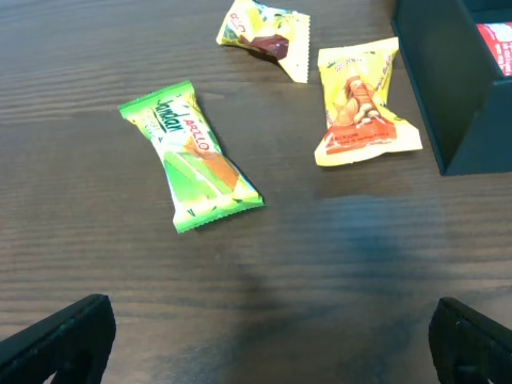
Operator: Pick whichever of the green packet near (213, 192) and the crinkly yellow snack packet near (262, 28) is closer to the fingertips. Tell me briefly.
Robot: The green packet — that one's closer.
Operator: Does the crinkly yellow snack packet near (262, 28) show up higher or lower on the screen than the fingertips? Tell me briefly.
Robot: The crinkly yellow snack packet near (262, 28) is higher in the picture.
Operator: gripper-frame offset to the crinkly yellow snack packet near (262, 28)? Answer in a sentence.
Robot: It's 0.2 inches to the left, 2.7 inches up and 9.9 inches forward.
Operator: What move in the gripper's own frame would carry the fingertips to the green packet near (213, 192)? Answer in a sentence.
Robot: Move the gripper 1.3 inches to the left, 0.8 inches down and 4.7 inches forward.
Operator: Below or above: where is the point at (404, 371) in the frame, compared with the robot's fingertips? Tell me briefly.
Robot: The point at (404, 371) appears below the robot's fingertips in the frame.
